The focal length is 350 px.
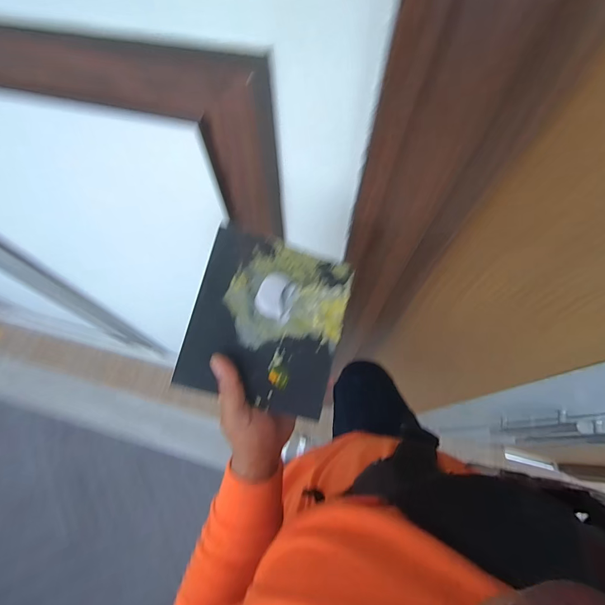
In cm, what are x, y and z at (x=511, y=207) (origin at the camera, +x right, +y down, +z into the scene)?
(27.5, -12.6, 46.9)

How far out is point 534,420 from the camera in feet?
5.088

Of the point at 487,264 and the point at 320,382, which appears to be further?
the point at 487,264

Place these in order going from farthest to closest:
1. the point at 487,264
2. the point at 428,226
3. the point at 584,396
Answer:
the point at 584,396, the point at 487,264, the point at 428,226

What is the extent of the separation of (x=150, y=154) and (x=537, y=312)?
146.0 centimetres

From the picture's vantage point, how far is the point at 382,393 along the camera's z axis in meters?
0.834

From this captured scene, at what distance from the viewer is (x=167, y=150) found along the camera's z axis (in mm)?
1458

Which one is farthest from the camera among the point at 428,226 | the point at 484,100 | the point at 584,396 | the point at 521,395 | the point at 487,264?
the point at 521,395

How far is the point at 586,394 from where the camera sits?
4.023 feet

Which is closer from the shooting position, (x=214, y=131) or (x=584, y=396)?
(x=214, y=131)

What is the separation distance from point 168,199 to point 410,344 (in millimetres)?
1300

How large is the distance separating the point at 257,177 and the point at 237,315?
0.233 meters

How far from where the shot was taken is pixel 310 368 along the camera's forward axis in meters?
0.360

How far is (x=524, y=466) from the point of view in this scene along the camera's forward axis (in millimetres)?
2270

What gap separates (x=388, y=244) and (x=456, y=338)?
457 millimetres

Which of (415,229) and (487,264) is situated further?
(487,264)

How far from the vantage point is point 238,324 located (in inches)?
14.02

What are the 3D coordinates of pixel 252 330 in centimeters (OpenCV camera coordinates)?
(-5.2, 2.8, 35.7)

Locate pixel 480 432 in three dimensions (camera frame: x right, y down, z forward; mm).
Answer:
(846, 619, 1720)

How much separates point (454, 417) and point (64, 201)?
77.08 inches

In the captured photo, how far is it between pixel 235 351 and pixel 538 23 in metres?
0.353

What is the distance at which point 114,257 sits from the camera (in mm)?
1637

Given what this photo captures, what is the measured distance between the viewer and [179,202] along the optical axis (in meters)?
1.669
